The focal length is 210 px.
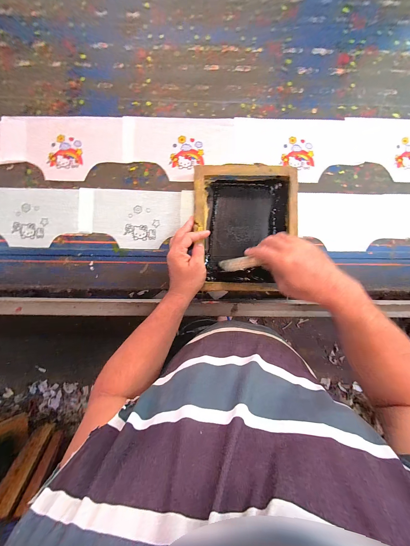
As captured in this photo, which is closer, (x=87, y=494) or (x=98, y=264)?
(x=87, y=494)

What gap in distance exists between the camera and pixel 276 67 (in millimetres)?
514

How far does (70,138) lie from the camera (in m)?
0.50

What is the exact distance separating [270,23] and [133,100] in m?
0.39

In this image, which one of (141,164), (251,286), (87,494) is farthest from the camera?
(141,164)

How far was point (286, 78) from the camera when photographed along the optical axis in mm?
514

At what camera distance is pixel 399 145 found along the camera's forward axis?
51.0 cm

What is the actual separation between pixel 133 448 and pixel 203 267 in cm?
28.4

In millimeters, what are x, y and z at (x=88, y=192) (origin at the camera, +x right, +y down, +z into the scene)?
(-272, -188, 497)

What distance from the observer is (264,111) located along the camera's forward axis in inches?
20.05

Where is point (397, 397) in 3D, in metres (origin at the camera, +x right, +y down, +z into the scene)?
(0.272, 0.176, 0.301)

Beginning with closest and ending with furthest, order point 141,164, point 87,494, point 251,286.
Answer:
point 87,494
point 251,286
point 141,164

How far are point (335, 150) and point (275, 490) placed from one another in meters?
0.63

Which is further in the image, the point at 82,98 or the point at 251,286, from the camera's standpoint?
the point at 82,98

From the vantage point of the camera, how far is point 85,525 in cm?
17.5

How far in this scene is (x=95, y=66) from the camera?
51.1 cm

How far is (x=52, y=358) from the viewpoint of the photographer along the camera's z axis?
1.40 m

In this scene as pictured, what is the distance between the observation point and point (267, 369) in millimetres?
335

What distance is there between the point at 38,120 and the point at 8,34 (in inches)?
8.50

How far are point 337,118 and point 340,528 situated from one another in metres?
0.70

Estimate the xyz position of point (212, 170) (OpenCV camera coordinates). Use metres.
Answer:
(0.017, -0.225, 0.466)

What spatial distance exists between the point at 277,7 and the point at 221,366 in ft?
2.72

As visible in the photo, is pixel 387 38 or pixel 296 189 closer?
pixel 296 189
